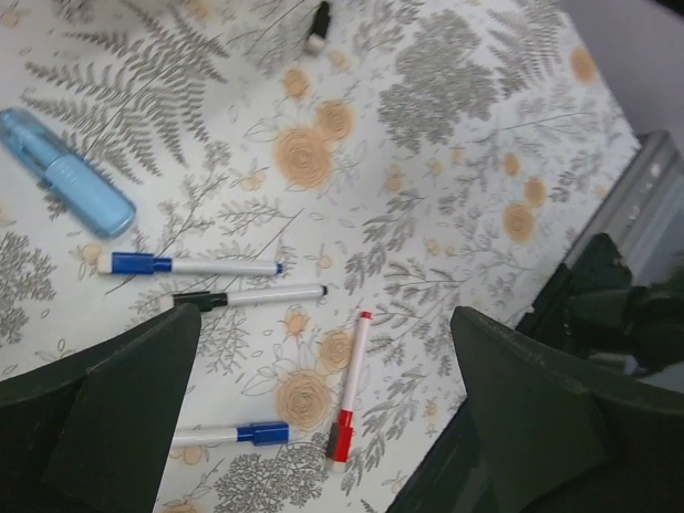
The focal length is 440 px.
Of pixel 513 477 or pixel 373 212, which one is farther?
pixel 373 212

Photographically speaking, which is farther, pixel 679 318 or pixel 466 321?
pixel 679 318

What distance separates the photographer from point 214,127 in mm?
288

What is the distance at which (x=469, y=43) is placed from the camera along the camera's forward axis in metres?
0.41

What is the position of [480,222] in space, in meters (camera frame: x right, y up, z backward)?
(0.124, 0.030, -0.391)

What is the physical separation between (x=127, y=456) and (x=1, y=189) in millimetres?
207

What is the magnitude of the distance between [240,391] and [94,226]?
0.13 metres

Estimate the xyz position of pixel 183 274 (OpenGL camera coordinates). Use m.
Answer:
(-0.099, -0.011, -0.268)

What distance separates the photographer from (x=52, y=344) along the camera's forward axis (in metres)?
0.23

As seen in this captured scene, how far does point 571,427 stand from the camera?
7.8cm

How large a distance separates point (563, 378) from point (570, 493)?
0.80 inches

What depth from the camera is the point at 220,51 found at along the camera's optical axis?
0.29 meters

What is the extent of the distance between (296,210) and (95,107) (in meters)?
0.14

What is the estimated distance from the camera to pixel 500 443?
0.11 meters

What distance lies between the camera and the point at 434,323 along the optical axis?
13.98 inches

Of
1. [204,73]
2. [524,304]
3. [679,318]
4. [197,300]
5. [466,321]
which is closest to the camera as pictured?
[466,321]

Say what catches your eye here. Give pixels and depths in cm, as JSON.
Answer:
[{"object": "blue tube", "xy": [63, 171], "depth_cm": 23.2}]

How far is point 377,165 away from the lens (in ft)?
1.13
